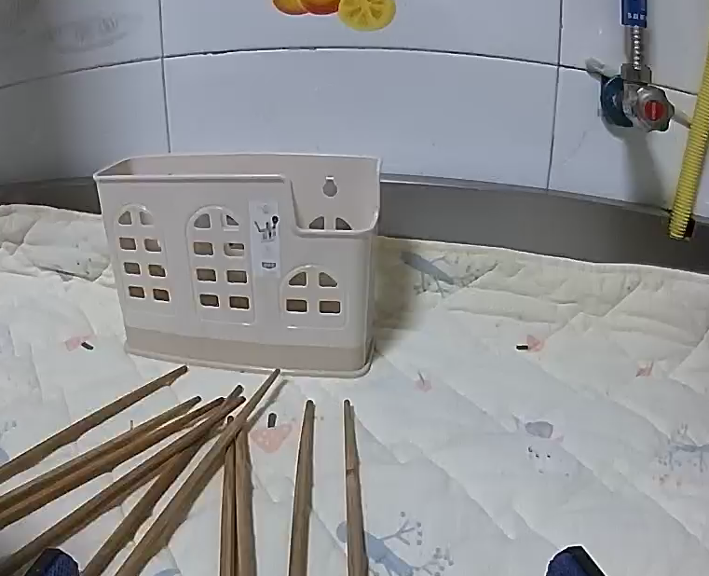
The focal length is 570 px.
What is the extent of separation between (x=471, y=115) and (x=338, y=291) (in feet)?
0.653

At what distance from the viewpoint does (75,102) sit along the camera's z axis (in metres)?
0.481

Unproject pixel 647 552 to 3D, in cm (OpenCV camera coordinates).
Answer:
(15.9, 13.1, 25.2)

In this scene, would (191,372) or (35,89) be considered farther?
(35,89)

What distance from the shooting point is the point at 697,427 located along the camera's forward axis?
0.353 metres

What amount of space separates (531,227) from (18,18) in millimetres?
512

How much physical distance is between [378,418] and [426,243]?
17.0 centimetres

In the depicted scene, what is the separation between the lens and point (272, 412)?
0.358 metres

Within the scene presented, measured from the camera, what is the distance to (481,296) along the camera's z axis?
46.7cm

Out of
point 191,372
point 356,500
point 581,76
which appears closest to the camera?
point 356,500

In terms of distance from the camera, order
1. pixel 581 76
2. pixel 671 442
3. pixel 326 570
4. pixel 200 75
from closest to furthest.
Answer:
pixel 326 570
pixel 671 442
pixel 581 76
pixel 200 75

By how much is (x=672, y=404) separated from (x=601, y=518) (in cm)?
15.0

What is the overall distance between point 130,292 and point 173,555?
0.707 feet

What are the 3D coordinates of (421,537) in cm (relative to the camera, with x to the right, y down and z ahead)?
(3.5, 12.2, 26.5)

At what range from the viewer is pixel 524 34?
1.381 feet

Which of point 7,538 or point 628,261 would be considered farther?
point 628,261

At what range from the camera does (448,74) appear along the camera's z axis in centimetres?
44.3

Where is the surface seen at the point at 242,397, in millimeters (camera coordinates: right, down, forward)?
(-73, 71, 366)

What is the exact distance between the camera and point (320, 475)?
1.005ft

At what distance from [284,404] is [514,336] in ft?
0.650

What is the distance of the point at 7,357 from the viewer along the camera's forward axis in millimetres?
409

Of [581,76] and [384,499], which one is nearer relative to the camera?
[384,499]

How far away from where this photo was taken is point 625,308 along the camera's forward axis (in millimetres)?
450
